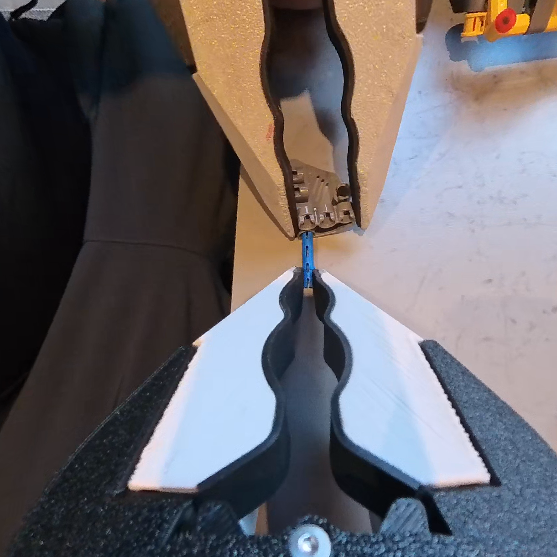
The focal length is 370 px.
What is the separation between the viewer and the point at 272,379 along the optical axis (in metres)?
0.085

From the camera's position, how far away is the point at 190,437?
0.071 meters

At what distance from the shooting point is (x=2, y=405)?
22.8 cm

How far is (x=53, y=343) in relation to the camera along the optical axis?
234 millimetres

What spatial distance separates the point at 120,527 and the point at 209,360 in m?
0.040

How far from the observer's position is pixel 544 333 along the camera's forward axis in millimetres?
137

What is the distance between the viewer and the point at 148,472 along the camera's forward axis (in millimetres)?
65

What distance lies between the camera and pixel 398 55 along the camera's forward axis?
0.387 ft

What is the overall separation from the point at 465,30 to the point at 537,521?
191mm

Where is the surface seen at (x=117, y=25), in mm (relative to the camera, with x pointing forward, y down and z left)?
(306, -185, 117)

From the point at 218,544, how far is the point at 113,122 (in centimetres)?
28.9

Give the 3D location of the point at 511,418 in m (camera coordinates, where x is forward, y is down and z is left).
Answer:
(0.069, 0.029, -0.048)

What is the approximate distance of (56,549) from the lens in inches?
2.14

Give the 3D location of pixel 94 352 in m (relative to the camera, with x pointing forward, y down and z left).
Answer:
(0.235, 0.048, 0.112)

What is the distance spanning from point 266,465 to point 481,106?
7.28 inches

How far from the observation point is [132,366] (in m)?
0.234
